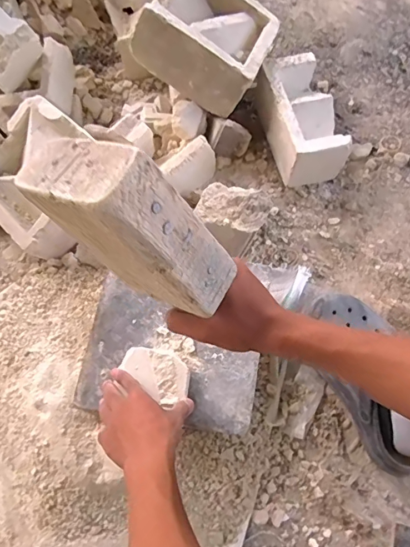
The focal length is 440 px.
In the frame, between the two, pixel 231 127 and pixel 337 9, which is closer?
pixel 231 127

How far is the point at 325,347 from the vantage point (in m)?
0.36

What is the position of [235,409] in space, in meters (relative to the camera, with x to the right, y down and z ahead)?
(0.041, 0.182, 0.580)

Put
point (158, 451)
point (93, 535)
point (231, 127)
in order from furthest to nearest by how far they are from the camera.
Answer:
1. point (231, 127)
2. point (93, 535)
3. point (158, 451)

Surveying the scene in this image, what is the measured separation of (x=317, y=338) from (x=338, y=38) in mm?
747

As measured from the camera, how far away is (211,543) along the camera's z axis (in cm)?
56.7

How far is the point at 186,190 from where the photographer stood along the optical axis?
2.520ft

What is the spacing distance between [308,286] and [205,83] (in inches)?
14.77

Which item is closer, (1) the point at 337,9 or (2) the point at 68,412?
(2) the point at 68,412

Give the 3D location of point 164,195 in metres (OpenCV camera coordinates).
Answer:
(-0.025, -0.048, 0.274)

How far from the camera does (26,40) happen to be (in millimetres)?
714

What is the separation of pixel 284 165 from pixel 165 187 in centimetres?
54.1

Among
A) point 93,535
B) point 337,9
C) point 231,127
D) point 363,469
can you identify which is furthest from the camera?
point 337,9

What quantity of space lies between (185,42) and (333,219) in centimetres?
37.1

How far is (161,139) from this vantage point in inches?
31.75

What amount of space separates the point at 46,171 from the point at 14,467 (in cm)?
44.8

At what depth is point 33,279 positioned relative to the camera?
27.84 inches

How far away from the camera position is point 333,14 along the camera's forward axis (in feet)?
2.98

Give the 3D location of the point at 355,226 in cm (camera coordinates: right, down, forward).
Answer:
(25.9, -8.0, 76.0)

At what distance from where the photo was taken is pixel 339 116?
84.4 centimetres

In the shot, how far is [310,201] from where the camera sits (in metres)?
0.79

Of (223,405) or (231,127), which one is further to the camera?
(231,127)

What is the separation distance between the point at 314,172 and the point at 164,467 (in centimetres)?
56.2
